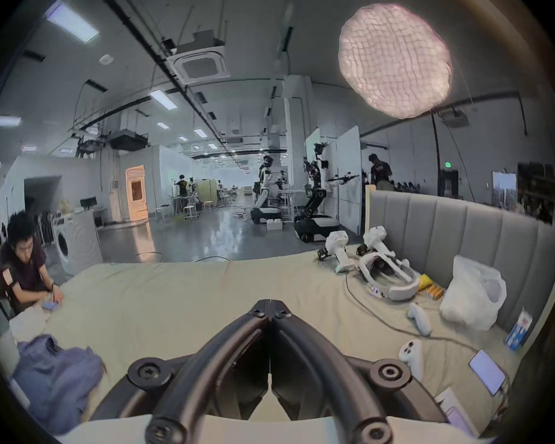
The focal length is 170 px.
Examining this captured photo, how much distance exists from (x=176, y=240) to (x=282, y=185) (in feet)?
8.695

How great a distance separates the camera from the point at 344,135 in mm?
2769

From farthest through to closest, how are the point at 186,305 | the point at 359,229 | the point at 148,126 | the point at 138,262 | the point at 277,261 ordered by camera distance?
the point at 148,126, the point at 359,229, the point at 138,262, the point at 277,261, the point at 186,305

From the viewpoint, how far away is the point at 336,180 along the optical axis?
2.471 m

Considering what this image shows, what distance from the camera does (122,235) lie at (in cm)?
349.2

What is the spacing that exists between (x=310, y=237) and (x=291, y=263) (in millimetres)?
1754

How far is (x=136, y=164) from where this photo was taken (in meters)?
5.274

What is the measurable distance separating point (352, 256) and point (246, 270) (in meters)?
0.578

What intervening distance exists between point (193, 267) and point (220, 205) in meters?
5.841

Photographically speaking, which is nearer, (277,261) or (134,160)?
(277,261)

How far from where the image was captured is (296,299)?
0.597m

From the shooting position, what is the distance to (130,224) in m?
4.615

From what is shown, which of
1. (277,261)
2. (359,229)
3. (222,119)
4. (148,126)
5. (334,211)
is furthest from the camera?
(222,119)

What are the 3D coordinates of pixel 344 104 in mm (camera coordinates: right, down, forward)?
(2740, -4778, 5715)

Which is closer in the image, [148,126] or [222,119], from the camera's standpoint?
[148,126]

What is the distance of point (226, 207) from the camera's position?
6.367 meters

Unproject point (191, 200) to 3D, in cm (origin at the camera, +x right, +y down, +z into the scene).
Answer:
(-317.5, -80.4, 589.5)

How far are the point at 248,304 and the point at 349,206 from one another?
2814 mm

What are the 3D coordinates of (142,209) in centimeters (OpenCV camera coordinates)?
(-555.3, -53.4, 580.6)

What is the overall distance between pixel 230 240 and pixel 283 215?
1.635m

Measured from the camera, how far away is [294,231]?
3321 millimetres

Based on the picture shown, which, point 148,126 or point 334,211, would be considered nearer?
point 334,211

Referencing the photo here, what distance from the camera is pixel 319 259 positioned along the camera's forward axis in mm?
916
